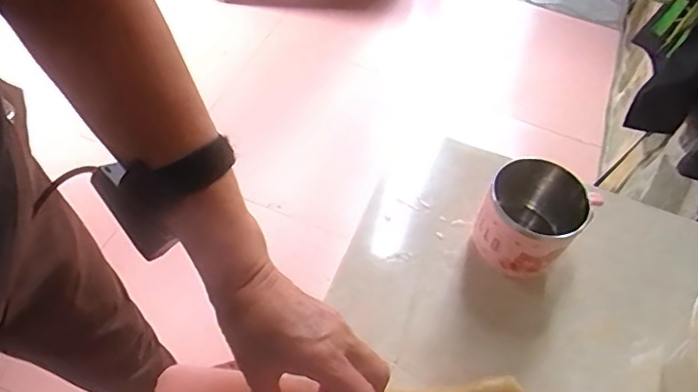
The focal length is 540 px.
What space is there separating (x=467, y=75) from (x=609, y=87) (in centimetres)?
61.0

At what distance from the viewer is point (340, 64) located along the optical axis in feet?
5.67

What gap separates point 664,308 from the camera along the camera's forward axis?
0.46 metres

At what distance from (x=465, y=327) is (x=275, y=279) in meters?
0.18

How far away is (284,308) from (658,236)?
13.93 inches

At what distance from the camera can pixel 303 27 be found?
175.8cm

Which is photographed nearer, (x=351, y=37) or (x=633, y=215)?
(x=633, y=215)

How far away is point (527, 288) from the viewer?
1.555ft

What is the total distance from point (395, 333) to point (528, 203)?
17.0cm

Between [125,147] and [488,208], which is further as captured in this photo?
[488,208]

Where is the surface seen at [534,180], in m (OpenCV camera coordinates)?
(0.163, -0.013, 0.475)

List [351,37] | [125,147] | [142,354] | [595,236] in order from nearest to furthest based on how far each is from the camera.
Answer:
[125,147] → [595,236] → [142,354] → [351,37]

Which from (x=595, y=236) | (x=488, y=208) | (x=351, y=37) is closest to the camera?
(x=488, y=208)

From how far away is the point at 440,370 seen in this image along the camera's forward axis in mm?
434

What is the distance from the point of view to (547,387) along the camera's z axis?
42.8 centimetres

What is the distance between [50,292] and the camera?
46.9 centimetres

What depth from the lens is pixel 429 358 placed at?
0.44 m

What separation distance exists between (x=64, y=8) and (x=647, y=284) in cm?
48.8

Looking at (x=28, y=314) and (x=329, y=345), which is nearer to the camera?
(x=329, y=345)

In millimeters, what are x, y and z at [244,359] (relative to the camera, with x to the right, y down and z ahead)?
(-70, 109, 361)

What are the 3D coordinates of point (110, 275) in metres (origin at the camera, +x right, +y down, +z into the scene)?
(-0.288, 0.096, 0.655)

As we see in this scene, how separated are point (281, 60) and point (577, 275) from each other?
145.5 cm

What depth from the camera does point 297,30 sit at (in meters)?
1.75
